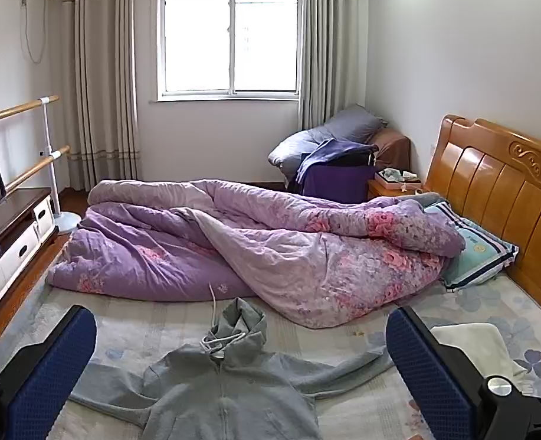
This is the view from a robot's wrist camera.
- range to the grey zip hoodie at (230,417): 2.6 feet
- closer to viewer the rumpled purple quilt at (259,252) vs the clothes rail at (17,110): The rumpled purple quilt
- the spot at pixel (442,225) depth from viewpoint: 4.3 feet
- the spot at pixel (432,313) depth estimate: 3.9 feet
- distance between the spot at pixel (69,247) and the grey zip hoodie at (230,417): 3.1 feet
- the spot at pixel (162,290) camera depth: 3.9 feet
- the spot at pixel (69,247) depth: 4.2 feet
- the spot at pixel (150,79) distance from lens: 10.2 feet
